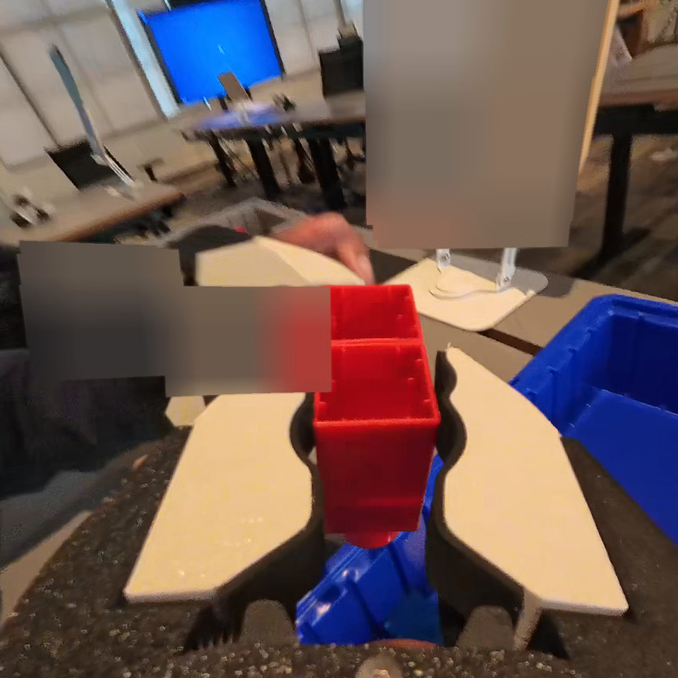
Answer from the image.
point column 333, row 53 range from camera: 3.9 meters
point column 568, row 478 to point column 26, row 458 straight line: 0.4 meters
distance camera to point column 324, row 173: 3.8 meters
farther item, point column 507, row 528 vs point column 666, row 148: Point column 666, row 148
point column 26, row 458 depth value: 0.4 meters
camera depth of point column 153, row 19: 5.4 meters
